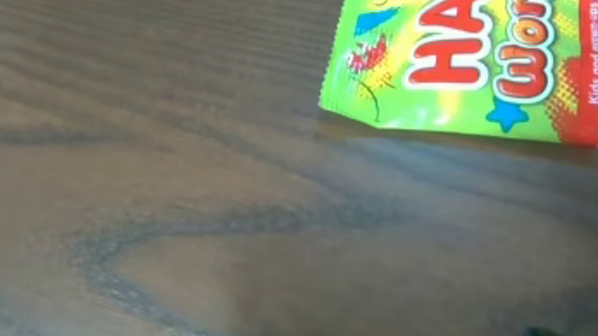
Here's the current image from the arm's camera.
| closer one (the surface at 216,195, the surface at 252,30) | The surface at 216,195. |
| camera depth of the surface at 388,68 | 203 mm. |
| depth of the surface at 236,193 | 196 mm. |
